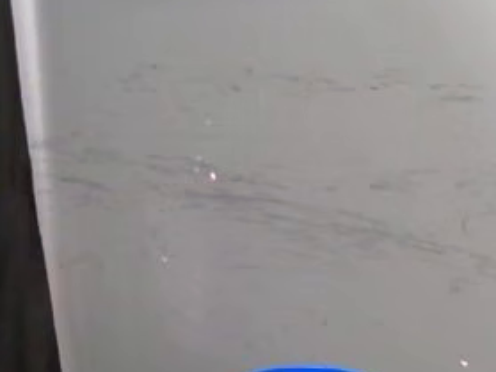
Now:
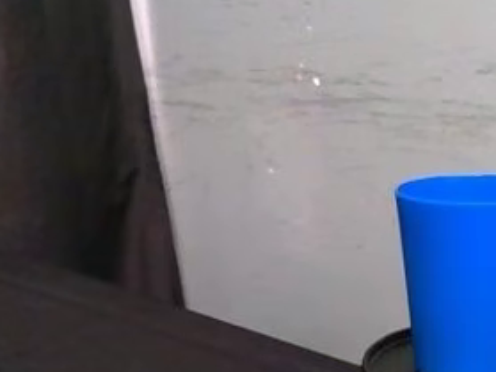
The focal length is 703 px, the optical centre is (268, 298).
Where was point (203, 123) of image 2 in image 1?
[98, 203]
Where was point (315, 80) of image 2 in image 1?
[212, 175]
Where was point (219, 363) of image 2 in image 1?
out of view
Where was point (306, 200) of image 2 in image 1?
[199, 293]
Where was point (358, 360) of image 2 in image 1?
out of view
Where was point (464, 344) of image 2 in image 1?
out of view
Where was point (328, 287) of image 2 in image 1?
out of view
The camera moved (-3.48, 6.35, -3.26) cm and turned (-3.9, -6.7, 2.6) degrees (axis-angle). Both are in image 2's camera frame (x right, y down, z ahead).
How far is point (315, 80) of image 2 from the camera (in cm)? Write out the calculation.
Match in image 1: (212, 175)
Lens distortion: small
Without the rotation = (212, 175) rotated by (3.9, 6.7, -2.6) degrees = (287, 126)
Shift in y = 126 − 80 = 46 px
Pixels from centre = 126 − 298 = -172 px
Depth = (focal length × move down − pixels from centre × move ahead) / shift = (703 × 6.35 − (-172) × (-3.26)) / 46 = (4464.05 − 560.72) / 46 = 3903.33 / 46 = 84.9 cm
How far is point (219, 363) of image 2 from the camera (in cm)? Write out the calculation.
Match in image 1: out of view, so can't triangulate
Depth by eye ≈ 55.9 cm
